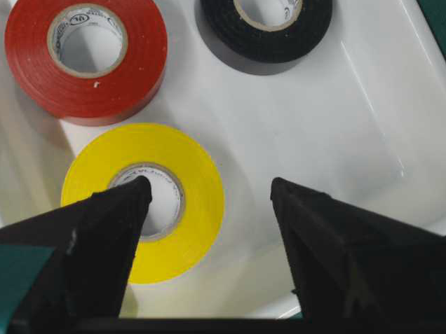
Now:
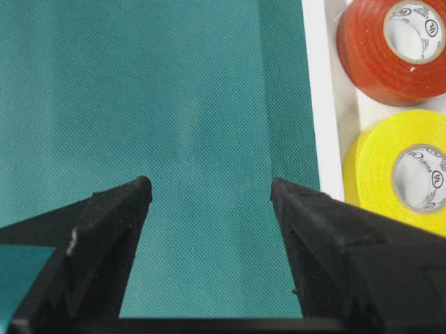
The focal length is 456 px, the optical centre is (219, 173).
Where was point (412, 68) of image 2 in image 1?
[96, 84]
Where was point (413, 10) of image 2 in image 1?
[88, 14]
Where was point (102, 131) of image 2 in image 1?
out of view
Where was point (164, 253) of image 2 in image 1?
out of view
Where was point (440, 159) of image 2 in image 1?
[163, 172]
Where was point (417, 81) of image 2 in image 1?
[106, 96]
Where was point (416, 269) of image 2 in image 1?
on the gripper
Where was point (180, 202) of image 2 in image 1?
out of view
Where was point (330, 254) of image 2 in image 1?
on the gripper
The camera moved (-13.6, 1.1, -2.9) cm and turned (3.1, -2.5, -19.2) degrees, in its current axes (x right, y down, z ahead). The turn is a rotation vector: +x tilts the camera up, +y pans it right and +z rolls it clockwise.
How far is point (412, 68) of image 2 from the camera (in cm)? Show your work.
Same point in image 1: (96, 84)
Lens distortion: small
Corrected for the turn = (96, 84) rotated by (-3.1, 2.5, 19.2) degrees = (149, 78)
Parallax in x = 149 - 412 = -263 px
Pixels from centre = 149 - 219 = -70 px
Depth = (focal length × move right - pixels from centre × move ahead) / parallax = (456 × (-13.6) - (-70) × (-2.9)) / (-263) = (-6201.6 - 203) / (-263) = -6404.6 / (-263) = 24.4 cm
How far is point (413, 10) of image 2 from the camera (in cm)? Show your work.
Same point in image 1: (88, 14)
Lens distortion: small
Corrected for the turn = (88, 14) rotated by (-3.1, 2.5, 19.2) degrees = (165, 12)
Parallax in x = 165 - 413 = -248 px
Pixels from centre = 165 - 219 = -54 px
Depth = (focal length × move right - pixels from centre × move ahead) / parallax = (456 × (-13.6) - (-54) × (-2.9)) / (-248) = (-6201.6 - 156.6) / (-248) = -6358.2 / (-248) = 25.6 cm
